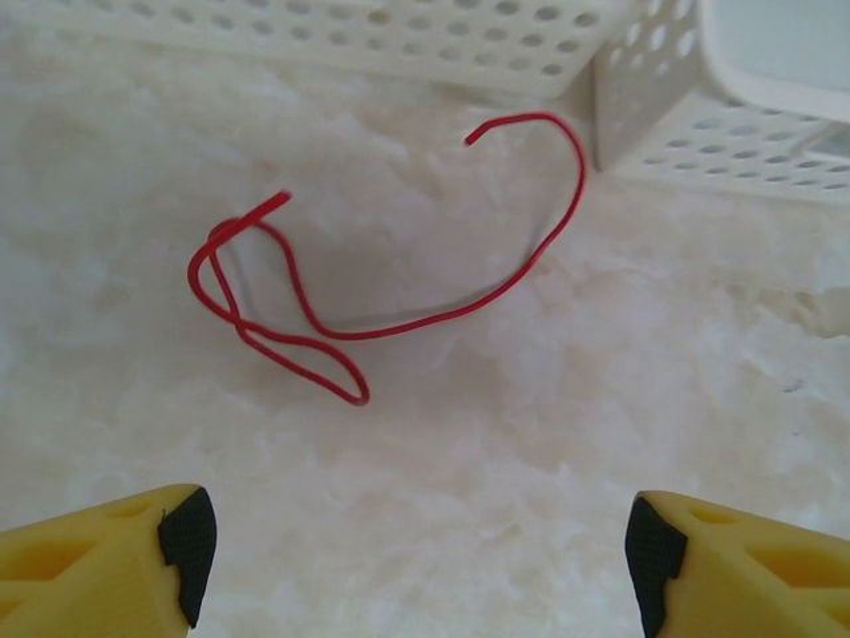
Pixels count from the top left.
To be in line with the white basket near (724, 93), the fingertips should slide 92 millimeters right.
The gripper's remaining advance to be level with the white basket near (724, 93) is 103 millimeters.
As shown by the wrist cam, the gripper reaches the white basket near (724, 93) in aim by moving up.
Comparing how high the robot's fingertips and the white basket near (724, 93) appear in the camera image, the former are lower.
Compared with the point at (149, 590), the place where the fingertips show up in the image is higher.
